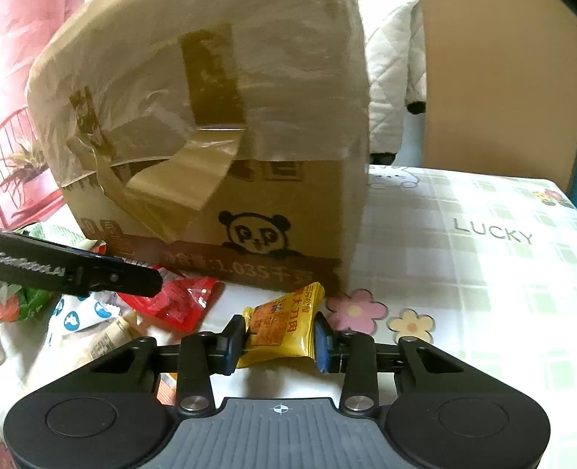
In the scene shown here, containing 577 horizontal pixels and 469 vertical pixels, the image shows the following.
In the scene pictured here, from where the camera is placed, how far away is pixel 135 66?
12.2cm

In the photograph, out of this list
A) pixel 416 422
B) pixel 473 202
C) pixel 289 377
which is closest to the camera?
pixel 416 422

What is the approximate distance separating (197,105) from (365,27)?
700 millimetres

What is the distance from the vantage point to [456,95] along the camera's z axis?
0.418 m

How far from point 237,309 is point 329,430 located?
6.38 inches

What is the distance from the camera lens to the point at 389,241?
9.53 inches

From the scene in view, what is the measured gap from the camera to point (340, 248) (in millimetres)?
172

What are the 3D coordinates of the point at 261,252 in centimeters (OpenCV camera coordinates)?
(-1.9, 1.2, 19.2)

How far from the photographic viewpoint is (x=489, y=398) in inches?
1.83

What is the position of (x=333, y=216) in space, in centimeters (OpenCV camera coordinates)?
(2.6, -1.0, 15.8)

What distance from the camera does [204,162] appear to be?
0.410ft

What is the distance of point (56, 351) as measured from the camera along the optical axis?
0.534 feet

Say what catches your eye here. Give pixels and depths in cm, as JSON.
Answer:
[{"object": "checked tablecloth", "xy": [477, 257], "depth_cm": 20.7}, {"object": "box", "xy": [290, 204], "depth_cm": 16.0}, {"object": "yellow snack packet", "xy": [283, 324], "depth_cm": 12.8}, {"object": "red packet", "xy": [186, 298], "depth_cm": 20.7}]

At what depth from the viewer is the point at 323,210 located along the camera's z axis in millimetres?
157

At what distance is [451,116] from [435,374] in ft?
1.825

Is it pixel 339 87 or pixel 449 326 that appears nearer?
pixel 339 87

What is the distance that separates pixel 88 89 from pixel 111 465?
208mm

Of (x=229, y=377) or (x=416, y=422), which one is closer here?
(x=416, y=422)
